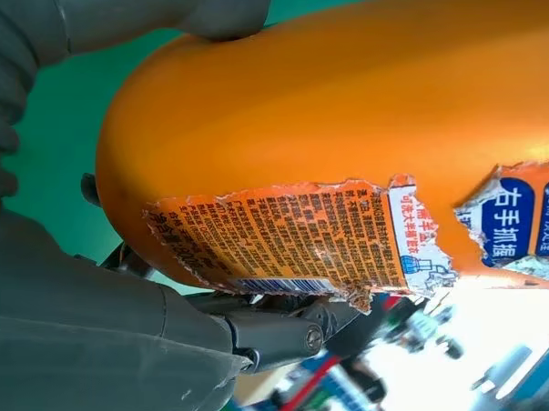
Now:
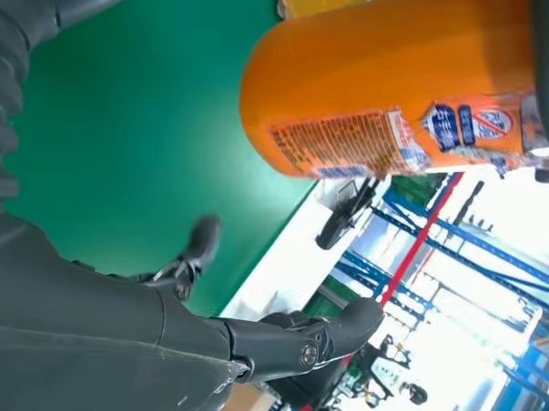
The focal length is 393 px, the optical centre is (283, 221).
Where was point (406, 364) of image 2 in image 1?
[446, 319]
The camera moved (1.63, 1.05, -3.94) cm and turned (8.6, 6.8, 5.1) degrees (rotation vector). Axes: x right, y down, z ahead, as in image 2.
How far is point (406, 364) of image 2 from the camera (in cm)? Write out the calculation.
Match in image 1: (446, 319)
Lens distortion: small
Without the rotation = (446, 319) rotated by (-8.6, -6.8, -5.1) degrees = (410, 366)
Parallax in x = 410 - 406 = 4 px, too small to triangulate
Estimated depth: about 349.7 cm
